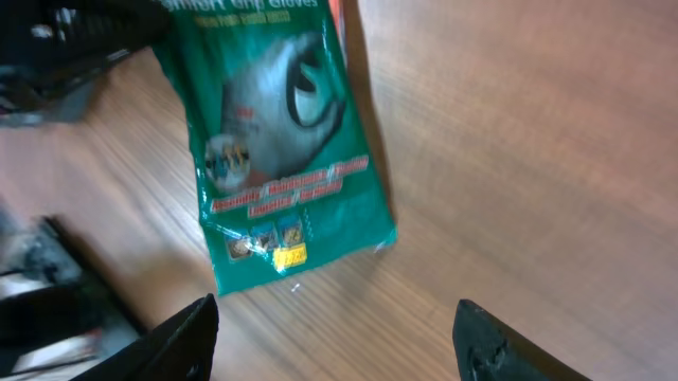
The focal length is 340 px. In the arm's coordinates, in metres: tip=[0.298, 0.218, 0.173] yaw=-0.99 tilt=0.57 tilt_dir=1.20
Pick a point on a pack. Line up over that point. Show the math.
Pack: at (250, 53)
Spot straight below the gripper: (420, 240)
Error right in the picture ≈ -0.101 m
Error up in the picture ≈ 0.129 m
Picture right, in the arm's axes = (cos(yaw), sin(yaw)) = (cos(-0.99), sin(-0.99)) = (0.549, -0.836)
Picture up, in the arm's axes = (-sin(yaw), cos(yaw)) = (0.836, 0.549)
Move = error right × picture right + error up × picture up = -0.101 × (0.549, -0.836) + 0.129 × (0.836, 0.549) = (0.052, 0.155) m
New position = tip + move = (0.298, 0.218) + (0.052, 0.155) = (0.350, 0.373) m
Distance to move = √(0.052² + 0.155²) = 0.163 m
Lined up before the move (within 0.02 m)? 0.163 ≥ 0.02, so no
